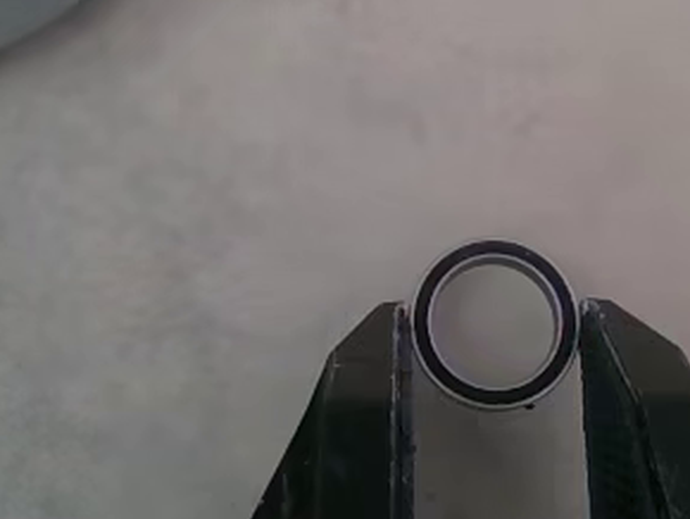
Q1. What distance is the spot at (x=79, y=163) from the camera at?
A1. Close to 120 mm.

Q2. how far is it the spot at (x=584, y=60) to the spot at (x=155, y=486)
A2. roughly 78 mm

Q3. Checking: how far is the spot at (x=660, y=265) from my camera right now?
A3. The depth is 119 mm.

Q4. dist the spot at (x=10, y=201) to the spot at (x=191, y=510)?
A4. approx 44 mm

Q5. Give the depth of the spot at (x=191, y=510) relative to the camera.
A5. Depth: 112 mm.

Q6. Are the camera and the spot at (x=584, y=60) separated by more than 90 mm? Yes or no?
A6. yes

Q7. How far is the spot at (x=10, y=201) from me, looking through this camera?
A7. Around 119 mm.

